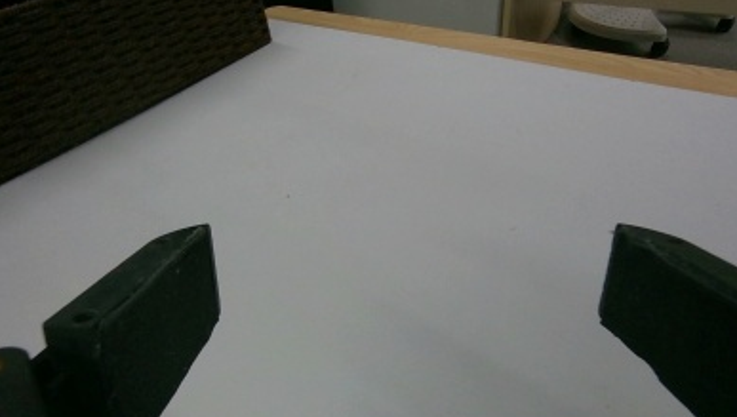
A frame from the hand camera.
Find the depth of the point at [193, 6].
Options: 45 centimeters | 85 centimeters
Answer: 45 centimeters
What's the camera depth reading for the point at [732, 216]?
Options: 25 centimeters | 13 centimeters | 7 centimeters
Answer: 25 centimeters
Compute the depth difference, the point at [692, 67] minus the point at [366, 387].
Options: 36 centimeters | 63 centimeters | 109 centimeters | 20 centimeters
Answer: 20 centimeters
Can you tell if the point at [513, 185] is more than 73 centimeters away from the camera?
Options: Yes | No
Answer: No
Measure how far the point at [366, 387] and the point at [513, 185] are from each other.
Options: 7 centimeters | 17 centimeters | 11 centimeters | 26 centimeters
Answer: 17 centimeters
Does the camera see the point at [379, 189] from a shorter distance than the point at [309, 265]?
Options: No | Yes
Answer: No
